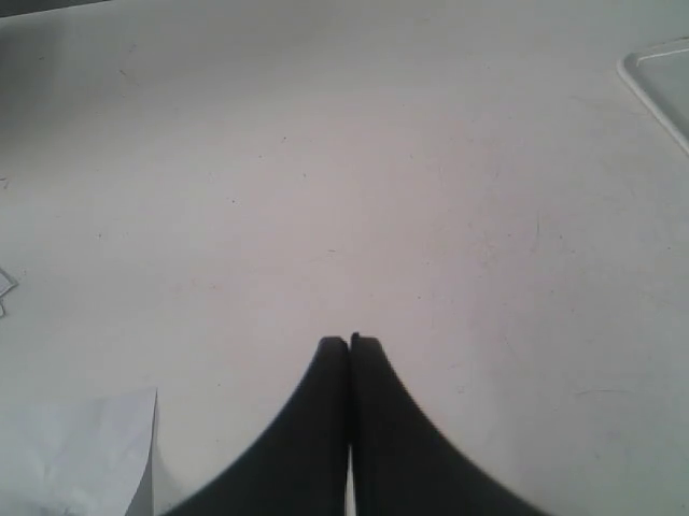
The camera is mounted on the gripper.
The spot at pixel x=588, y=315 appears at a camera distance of 375 mm.
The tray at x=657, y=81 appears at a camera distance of 515 mm.
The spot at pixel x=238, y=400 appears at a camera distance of 350 mm.
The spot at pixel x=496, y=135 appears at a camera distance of 488 mm.
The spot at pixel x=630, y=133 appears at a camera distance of 480 mm.
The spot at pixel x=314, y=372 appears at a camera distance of 98 mm.
